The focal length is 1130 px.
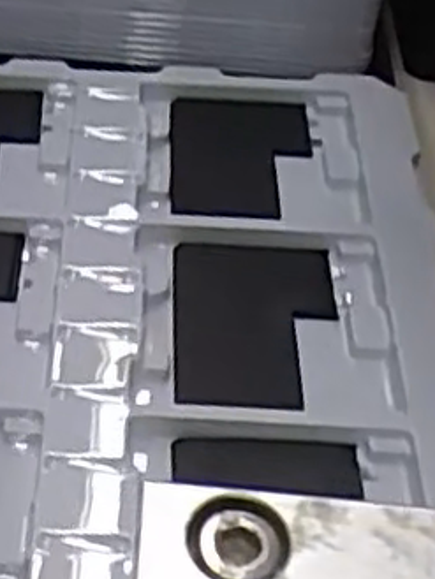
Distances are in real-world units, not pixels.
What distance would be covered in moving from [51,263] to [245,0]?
19.2 centimetres

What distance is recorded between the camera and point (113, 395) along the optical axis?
404mm

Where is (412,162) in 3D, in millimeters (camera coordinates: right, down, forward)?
(87, -57, 518)

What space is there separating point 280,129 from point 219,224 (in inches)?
3.51

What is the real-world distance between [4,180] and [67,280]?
0.073 meters

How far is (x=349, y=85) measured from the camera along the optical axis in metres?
0.539

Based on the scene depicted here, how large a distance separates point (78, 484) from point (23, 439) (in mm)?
32

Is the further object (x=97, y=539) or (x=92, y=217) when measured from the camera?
(x=92, y=217)

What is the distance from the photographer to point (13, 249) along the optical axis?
463 mm

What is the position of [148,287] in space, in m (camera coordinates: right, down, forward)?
(-0.027, -0.001, 0.441)

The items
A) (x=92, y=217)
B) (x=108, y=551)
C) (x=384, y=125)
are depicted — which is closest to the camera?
(x=108, y=551)

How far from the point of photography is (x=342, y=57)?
559 millimetres

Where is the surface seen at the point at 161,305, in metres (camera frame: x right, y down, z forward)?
(-0.022, 0.006, 0.433)

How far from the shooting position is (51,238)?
45.7 cm

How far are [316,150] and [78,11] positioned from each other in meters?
0.156

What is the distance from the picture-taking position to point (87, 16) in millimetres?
584

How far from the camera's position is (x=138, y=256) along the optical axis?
453 mm

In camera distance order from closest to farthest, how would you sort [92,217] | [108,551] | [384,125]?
[108,551]
[92,217]
[384,125]

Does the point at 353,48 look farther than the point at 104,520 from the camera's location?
Yes

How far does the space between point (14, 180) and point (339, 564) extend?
0.397 m

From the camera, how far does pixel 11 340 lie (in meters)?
0.426

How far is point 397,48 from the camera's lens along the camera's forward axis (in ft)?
2.029
